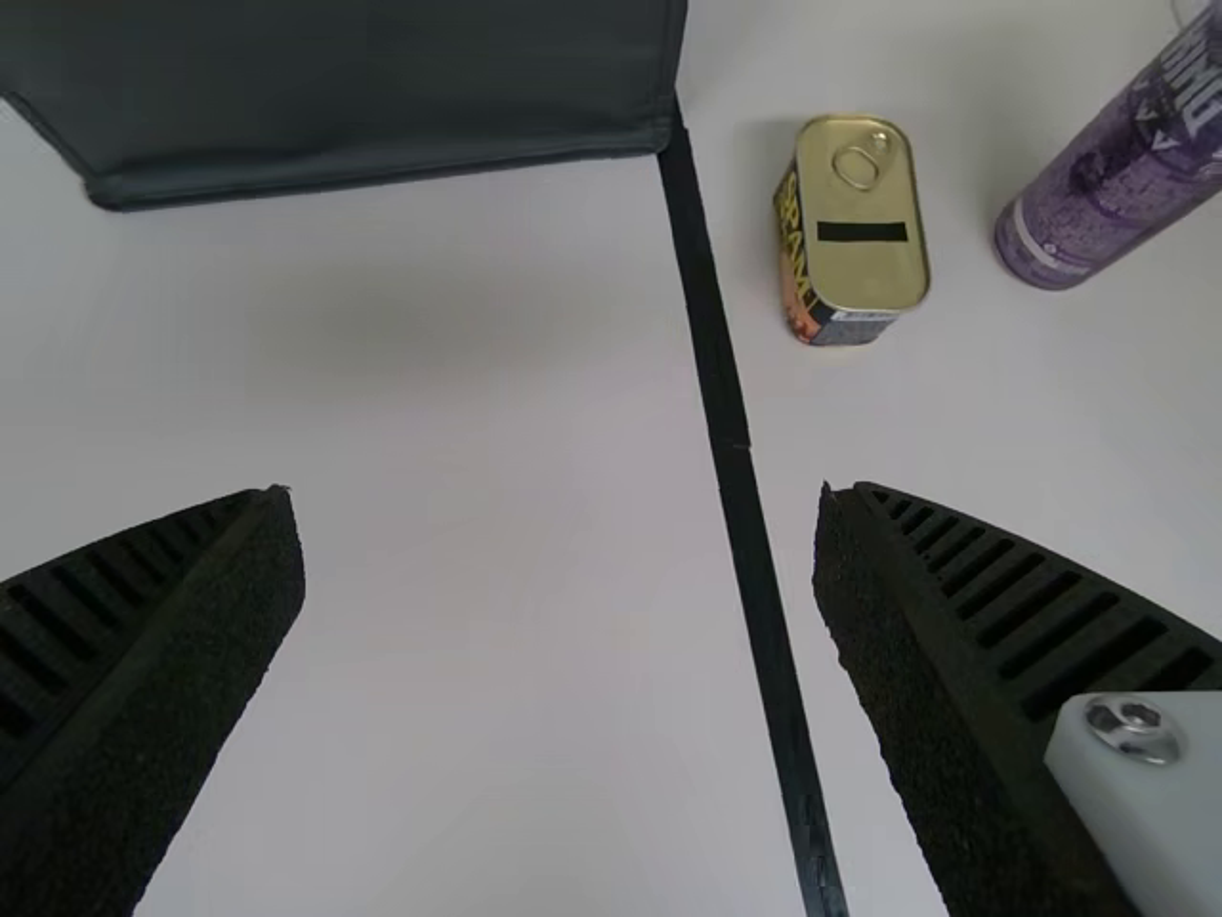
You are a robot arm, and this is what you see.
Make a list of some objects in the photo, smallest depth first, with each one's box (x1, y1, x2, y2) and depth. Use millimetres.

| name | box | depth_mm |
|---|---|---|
| purple cylindrical can | [995, 0, 1222, 288] | 291 |
| black leather object | [0, 0, 685, 210] | 326 |
| rectangular tin can | [773, 115, 930, 346] | 338 |
| black tape strip | [817, 222, 909, 243] | 341 |
| black tape strip | [659, 105, 848, 917] | 369 |

